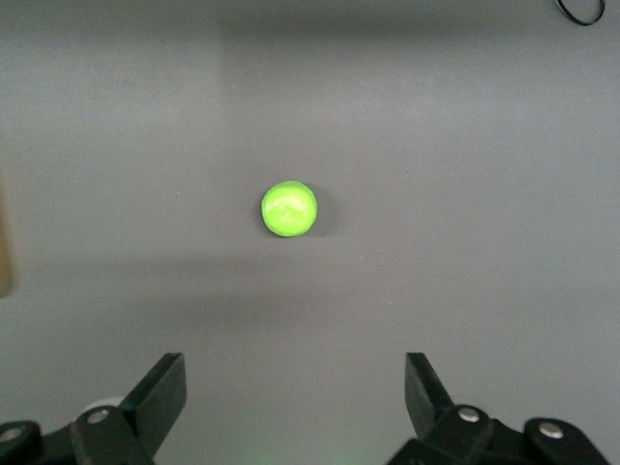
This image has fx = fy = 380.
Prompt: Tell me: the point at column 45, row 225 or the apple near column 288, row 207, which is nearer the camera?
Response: The apple near column 288, row 207

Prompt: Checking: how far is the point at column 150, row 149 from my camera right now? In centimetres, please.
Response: Roughly 55 cm

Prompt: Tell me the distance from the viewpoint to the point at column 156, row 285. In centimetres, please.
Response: Roughly 59 cm

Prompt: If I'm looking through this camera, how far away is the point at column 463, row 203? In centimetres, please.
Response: Roughly 57 cm

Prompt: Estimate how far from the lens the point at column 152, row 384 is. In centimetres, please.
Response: Roughly 12 cm

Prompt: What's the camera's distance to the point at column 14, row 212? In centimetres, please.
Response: Roughly 57 cm

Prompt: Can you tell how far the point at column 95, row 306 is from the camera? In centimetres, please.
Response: Roughly 60 cm

